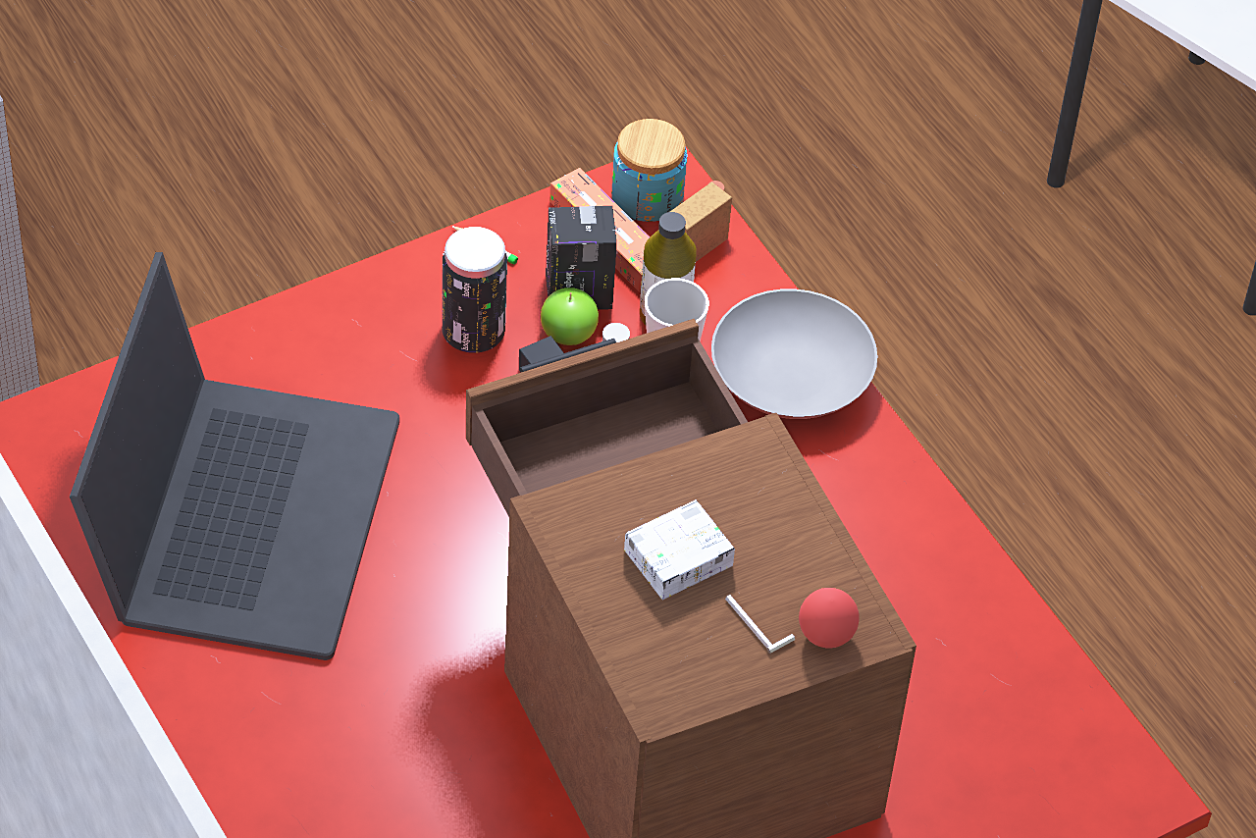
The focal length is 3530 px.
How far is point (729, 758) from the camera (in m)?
3.47
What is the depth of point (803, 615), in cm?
343.1
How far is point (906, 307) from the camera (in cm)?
538.8
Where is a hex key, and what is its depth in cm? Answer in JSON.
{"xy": [757, 630], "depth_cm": 346.0}
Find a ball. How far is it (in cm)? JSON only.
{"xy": [828, 617], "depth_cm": 341.5}
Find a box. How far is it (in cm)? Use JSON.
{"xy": [582, 251], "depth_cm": 403.6}
